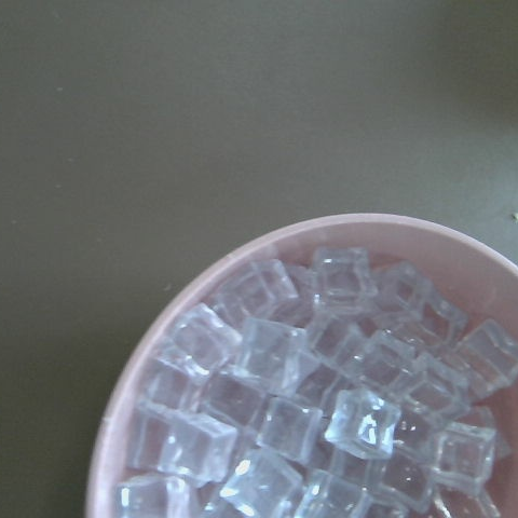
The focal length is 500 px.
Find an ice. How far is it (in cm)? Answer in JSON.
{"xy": [364, 420], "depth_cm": 21.8}
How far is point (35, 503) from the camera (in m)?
0.250
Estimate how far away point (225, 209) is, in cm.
28.0
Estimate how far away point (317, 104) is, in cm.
29.4
